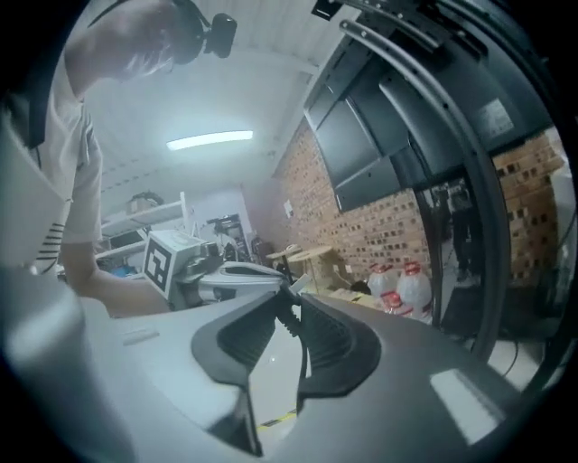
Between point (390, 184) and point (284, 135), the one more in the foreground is point (390, 184).
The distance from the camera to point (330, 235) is 167.4 cm.
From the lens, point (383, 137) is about 31.2 cm away.
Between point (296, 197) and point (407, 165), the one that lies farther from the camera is point (296, 197).
